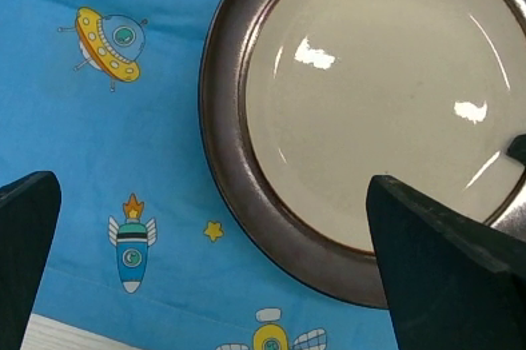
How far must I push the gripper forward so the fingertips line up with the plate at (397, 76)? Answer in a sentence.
For the fingertips to be even with the plate at (397, 76), the arm must advance 0.138 meters.
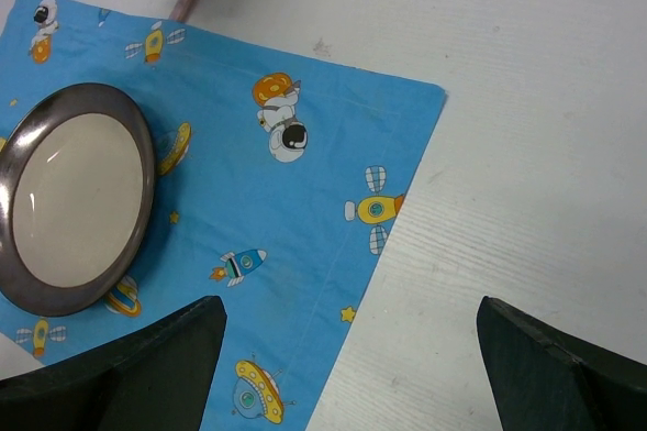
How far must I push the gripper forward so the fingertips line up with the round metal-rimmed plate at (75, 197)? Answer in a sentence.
For the fingertips to be even with the round metal-rimmed plate at (75, 197), the arm must advance 0.227 meters.
